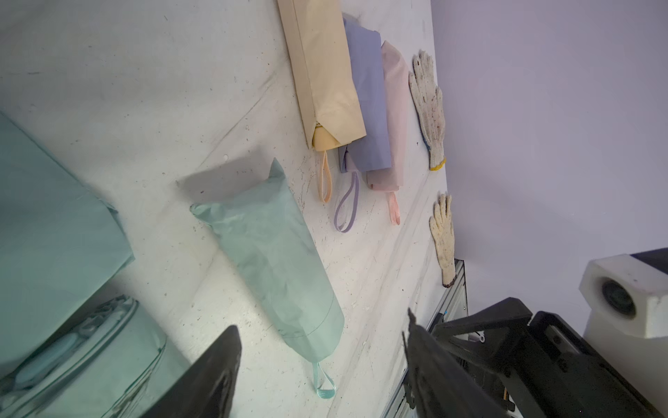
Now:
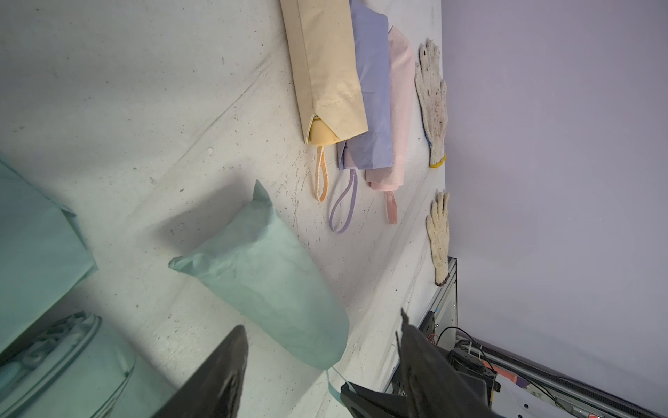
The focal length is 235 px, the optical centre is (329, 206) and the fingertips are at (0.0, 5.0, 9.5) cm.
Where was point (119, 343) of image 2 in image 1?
[153, 324]
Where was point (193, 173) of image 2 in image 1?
[211, 176]
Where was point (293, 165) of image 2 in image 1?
[299, 169]
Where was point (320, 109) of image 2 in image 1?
[321, 117]
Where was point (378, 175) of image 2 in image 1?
[378, 176]
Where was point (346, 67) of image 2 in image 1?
[343, 79]
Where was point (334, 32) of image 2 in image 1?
[331, 50]
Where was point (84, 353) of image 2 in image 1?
[126, 327]
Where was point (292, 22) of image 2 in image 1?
[294, 43]
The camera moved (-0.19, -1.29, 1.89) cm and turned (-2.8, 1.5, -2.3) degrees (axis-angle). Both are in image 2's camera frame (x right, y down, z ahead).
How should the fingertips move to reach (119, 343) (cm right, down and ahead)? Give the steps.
Same point in image 1: (153, 324)
Lens distortion: small
Corrected for the turn = (153, 324) rotated by (2.8, -1.5, 2.3) degrees = (143, 305)
Shift in y = 305 - 343 = -38 px
Pixels from centre = 305 - 206 = 99 px
Depth = (focal length * move down - pixels from centre * move ahead) / shift = (235 * (-1.29) - 99 * 1.89) / (-38) = (-303.15 - 187.11) / (-38) = -490.26 / (-38) = 12.9 cm
Right of the camera ≈ -11.5 cm
Down from the camera ≈ 7.1 cm
Offset = (right, down, depth) - fingertips = (-11.5, 7.1, 12.9) - (0.0, 5.0, 9.5) = (-11.5, 2.1, 3.4) cm
Between the fingers? no
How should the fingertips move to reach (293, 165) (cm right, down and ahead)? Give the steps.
Same point in image 1: (299, 169)
Lens distortion: small
Corrected for the turn = (299, 169) rotated by (2.8, -1.5, 2.3) degrees = (294, 156)
Shift in y = 156 - 165 = -9 px, too small to triangulate
Depth by eye ≈ 23.1 cm
Right of the camera ≈ -3.5 cm
Down from the camera ≈ -3.7 cm
Offset = (right, down, depth) - fingertips = (-3.5, -3.7, 23.1) - (0.0, 5.0, 9.5) = (-3.5, -8.7, 13.6) cm
Between the fingers? no
